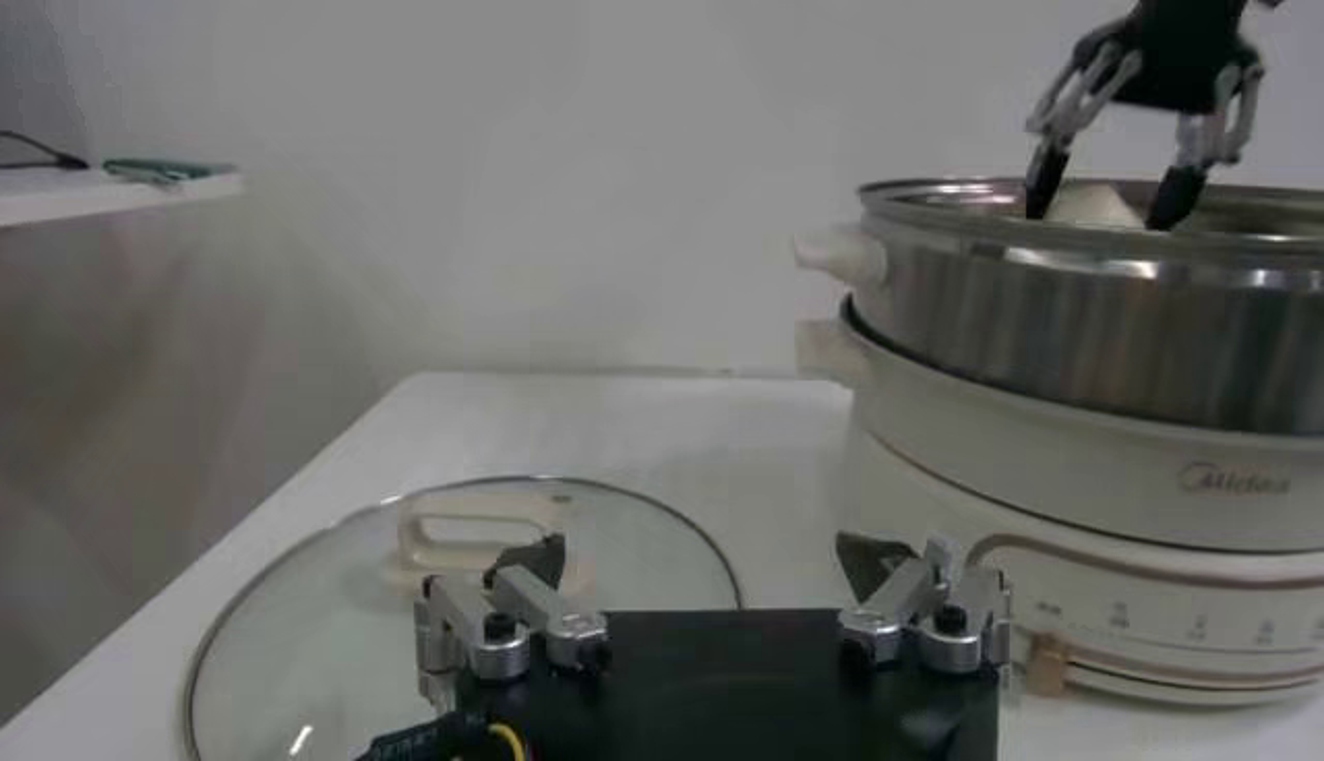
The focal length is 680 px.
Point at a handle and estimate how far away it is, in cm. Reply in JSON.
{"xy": [838, 249], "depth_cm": 36.2}
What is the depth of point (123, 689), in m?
0.329
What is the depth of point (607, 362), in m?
0.730
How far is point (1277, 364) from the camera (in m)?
0.250
